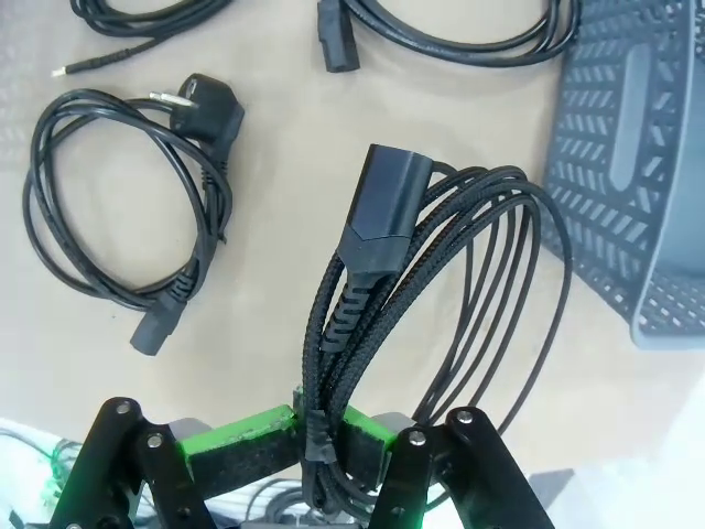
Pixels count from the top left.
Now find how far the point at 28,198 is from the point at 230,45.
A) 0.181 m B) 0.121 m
A)
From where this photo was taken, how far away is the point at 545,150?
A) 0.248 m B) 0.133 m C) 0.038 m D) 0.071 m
A)
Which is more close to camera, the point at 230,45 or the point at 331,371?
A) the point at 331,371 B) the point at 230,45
A)
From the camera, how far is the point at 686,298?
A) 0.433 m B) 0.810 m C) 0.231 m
C)
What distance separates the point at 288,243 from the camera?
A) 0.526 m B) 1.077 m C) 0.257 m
C)
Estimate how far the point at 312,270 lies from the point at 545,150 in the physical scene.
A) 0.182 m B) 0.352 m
A)
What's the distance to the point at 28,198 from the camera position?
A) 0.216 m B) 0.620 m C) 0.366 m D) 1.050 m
A)
